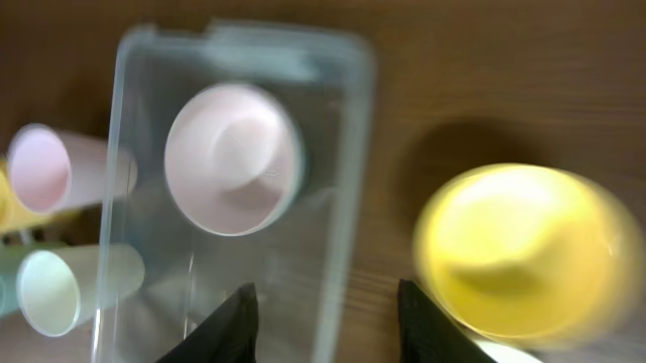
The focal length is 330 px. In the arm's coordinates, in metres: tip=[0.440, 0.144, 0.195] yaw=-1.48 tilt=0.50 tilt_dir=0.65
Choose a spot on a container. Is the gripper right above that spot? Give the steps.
Container: at (306, 64)
Going straight down, the gripper lands at: (385, 219)
Offset right in the image ≈ -0.052 m
Offset up in the image ≈ 0.119 m
Image right, in the arm's axes = (cos(yaw), sin(yaw)) = (cos(-1.48), sin(-1.48)) = (0.091, -0.996)
Image up, in the arm's axes = (-sin(yaw), cos(yaw)) = (0.996, 0.091)
Move = offset right × image right + offset up × image up = -0.052 × (0.091, -0.996) + 0.119 × (0.996, 0.091) = (0.114, 0.063) m
New position = tip + move = (0.440, 0.144) + (0.114, 0.063) = (0.554, 0.207) m
Distance to move = √(0.114² + 0.063²) = 0.130 m
Lined up (within 0.02 m)? 0.130 ≥ 0.02, so no
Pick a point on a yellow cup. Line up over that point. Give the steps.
Yellow cup: at (528, 236)
Going straight down, the gripper lands at: (385, 219)
Offset right in the image ≈ 0.111 m
Offset up in the image ≈ -0.008 m
Image right, in the arm's axes = (cos(yaw), sin(yaw)) = (cos(-1.48), sin(-1.48)) = (0.091, -0.996)
Image up, in the arm's axes = (-sin(yaw), cos(yaw)) = (0.996, 0.091)
Move = offset right × image right + offset up × image up = 0.111 × (0.091, -0.996) + (-0.008) × (0.996, 0.091) = (0.002, -0.111) m
New position = tip + move = (0.440, 0.144) + (0.002, -0.111) = (0.442, 0.033) m
Distance to move = √(0.002² + (-0.111)²) = 0.111 m
Lined up already (within 0.02 m)? 0.111 ≥ 0.02, so no
